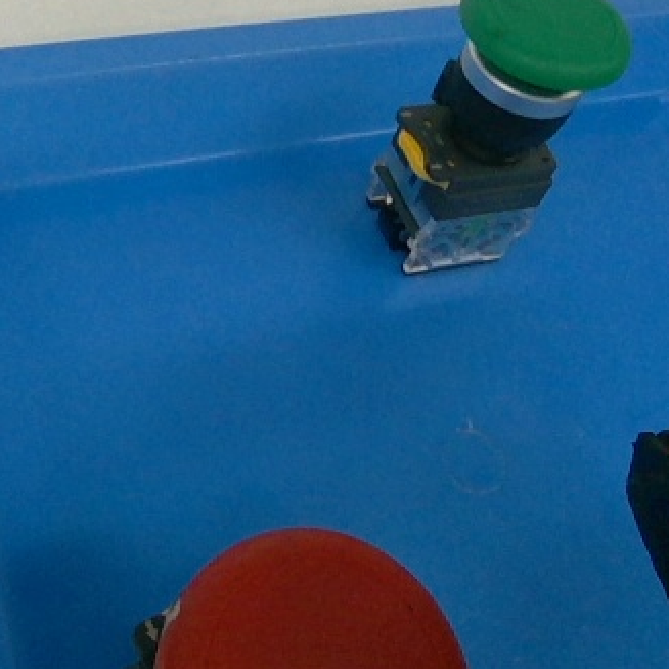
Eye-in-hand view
Measured along the approach axis, the fingertips are short of the shallow blue tray by 4.3 inches.
From the fingertips, the distance to the red button at (301, 647) comes to 0.8 inches.
The sideways correction needed to align the end effector with the shallow blue tray is 1.4 inches to the left.
